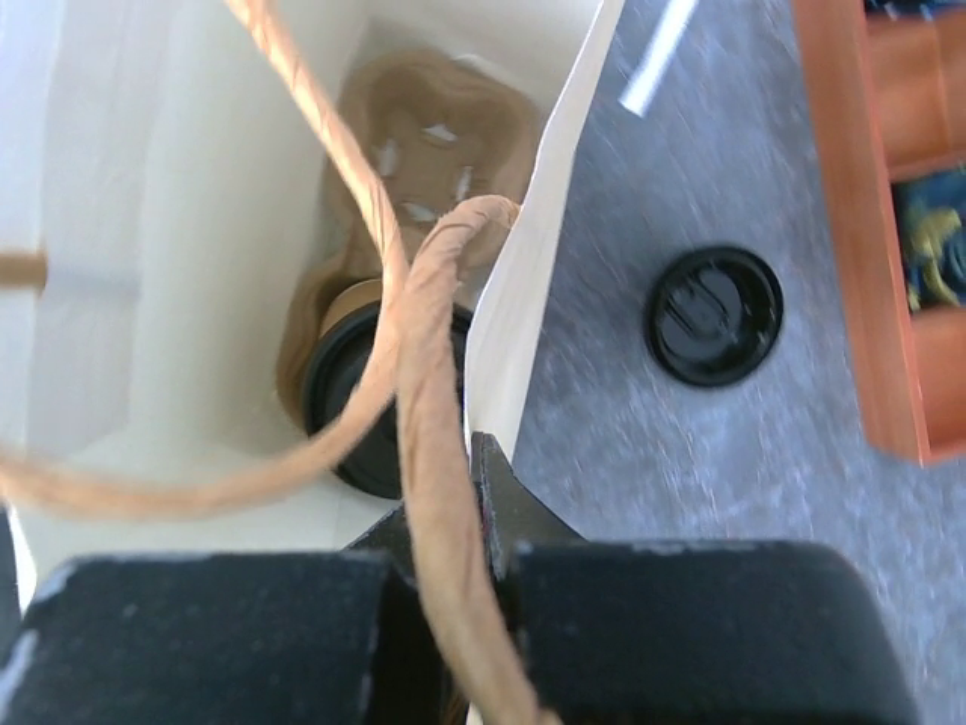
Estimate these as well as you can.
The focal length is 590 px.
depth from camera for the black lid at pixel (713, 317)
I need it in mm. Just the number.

378

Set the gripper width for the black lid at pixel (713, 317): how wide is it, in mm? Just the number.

87

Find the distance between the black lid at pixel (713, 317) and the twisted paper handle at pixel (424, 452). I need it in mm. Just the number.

343

